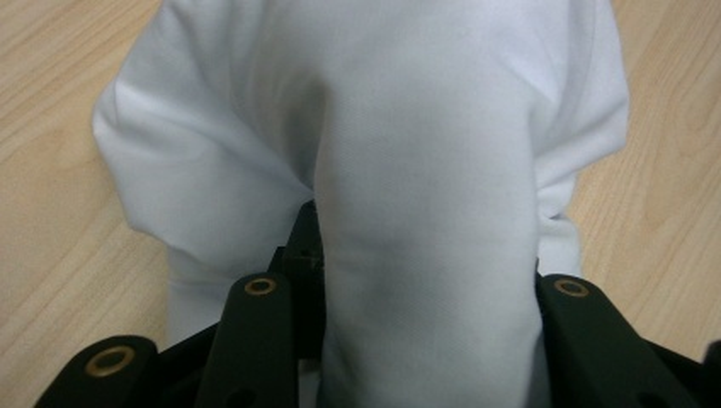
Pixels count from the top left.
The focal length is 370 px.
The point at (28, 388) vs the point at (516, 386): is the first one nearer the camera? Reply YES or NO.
NO
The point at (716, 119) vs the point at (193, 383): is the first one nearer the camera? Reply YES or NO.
NO
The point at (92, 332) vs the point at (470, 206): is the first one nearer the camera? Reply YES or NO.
NO
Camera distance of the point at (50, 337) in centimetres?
10.7
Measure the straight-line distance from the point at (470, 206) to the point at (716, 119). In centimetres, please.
17.6
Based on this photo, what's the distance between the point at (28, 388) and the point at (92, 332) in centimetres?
2.0
